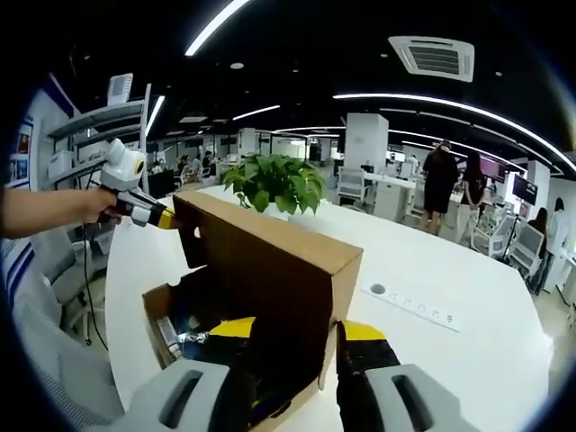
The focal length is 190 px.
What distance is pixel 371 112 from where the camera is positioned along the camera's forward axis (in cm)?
443.7

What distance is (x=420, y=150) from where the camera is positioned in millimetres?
5026

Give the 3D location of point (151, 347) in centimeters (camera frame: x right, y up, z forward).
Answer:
(-27.2, -22.0, 23.0)

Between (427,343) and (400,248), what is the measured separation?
0.432 m

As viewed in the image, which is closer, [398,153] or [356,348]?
[356,348]

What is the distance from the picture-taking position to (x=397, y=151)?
5.460m

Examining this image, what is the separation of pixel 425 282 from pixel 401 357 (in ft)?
0.949

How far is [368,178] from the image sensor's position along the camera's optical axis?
3.044m

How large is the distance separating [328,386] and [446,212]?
110.92 inches

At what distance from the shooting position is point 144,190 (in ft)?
4.959

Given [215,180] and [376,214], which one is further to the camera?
[215,180]

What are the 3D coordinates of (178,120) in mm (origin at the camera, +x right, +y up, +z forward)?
(-3770, 3579, 4497)

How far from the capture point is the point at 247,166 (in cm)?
57.0

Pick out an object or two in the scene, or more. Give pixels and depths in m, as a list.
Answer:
- shoe box (166, 310): 0.292 m

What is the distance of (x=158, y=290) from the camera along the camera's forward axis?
0.276 metres

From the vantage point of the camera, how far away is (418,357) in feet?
0.790

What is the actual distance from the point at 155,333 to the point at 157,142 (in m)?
7.048

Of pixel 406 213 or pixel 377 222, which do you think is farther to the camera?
pixel 406 213
